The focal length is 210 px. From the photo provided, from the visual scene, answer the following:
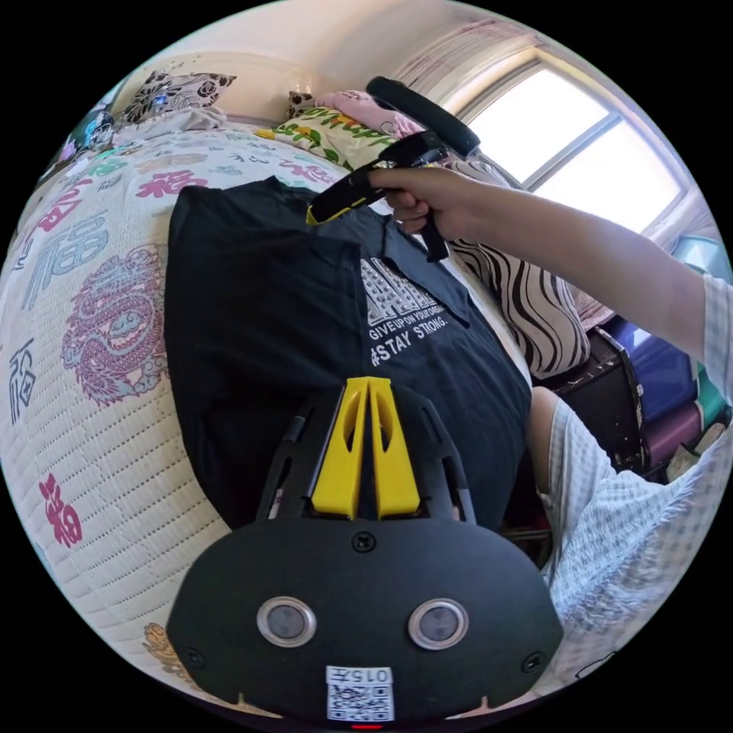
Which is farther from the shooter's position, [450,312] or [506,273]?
[506,273]

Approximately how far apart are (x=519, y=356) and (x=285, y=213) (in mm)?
927

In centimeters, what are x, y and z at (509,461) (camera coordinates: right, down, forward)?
(29.1, 18.1, 36.6)

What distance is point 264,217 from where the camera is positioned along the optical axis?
0.288m

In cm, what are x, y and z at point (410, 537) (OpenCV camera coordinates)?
(1.1, 4.3, 4.7)

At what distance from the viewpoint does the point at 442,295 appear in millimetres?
495

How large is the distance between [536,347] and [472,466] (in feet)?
2.737

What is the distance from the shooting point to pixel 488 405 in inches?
15.56

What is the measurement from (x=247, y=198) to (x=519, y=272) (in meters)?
1.063

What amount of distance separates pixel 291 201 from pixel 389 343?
1.216ft

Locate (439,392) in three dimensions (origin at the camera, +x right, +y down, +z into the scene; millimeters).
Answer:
(110, 29, 324)

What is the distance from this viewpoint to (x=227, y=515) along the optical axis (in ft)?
0.397

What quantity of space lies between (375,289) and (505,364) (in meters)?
0.450

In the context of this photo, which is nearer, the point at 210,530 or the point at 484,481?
the point at 210,530

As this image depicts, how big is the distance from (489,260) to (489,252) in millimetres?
44

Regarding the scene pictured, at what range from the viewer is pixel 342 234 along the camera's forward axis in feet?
1.255

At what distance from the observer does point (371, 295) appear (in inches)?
13.26

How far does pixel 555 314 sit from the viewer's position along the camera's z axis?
73.7 centimetres

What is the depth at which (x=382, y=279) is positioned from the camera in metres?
0.379

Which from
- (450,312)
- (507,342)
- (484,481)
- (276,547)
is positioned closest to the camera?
(276,547)

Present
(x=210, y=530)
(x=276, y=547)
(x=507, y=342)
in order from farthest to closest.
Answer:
(x=507, y=342)
(x=210, y=530)
(x=276, y=547)

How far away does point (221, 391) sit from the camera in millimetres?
152

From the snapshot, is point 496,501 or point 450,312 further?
point 450,312
